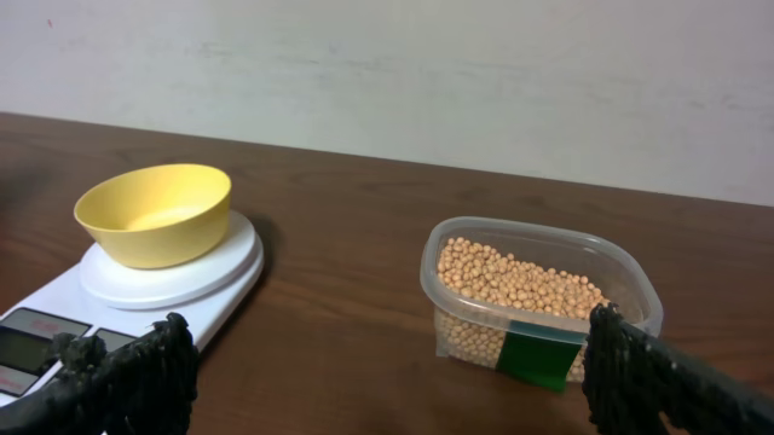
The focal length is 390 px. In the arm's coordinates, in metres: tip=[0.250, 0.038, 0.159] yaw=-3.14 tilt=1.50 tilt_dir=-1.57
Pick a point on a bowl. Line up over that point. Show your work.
Bowl: pixel (151, 213)
Spot straight below the gripper: below the image
Error right in the image: about -0.221 m
Error up in the image: about 0.261 m
Image right, in the arm's axes = (cos(yaw), sin(yaw)) = (cos(-3.14), sin(-3.14)) = (-1.000, -0.002)
Image up, in the arm's axes = (-sin(yaw), cos(yaw)) = (0.002, -1.000)
Move = error right * image right + error up * image up = -0.221 * (-1.000, -0.002) + 0.261 * (0.002, -1.000) = (0.222, -0.261) m
New position = tip + move = (0.250, 0.038) + (0.222, -0.261) = (0.472, -0.223) m
Distance to move = sqrt(0.222^2 + (-0.261)^2) = 0.343 m
Lined up already (within 0.02 m)? 0.343 >= 0.02, so no
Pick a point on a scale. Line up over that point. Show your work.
Scale: pixel (105, 300)
Spot straight below the gripper: below the image
Error right in the image: about -0.213 m
Error up in the image: about 0.165 m
Image right, in the arm's axes = (cos(yaw), sin(yaw)) = (cos(-3.14), sin(-3.14)) = (-1.000, -0.002)
Image up, in the arm's axes = (-sin(yaw), cos(yaw)) = (0.002, -1.000)
Move = error right * image right + error up * image up = -0.213 * (-1.000, -0.002) + 0.165 * (0.002, -1.000) = (0.213, -0.165) m
New position = tip + move = (0.250, 0.038) + (0.213, -0.165) = (0.463, -0.127) m
Distance to move = sqrt(0.213^2 + (-0.165)^2) = 0.269 m
Lined up already (within 0.02 m)? 0.269 >= 0.02, so no
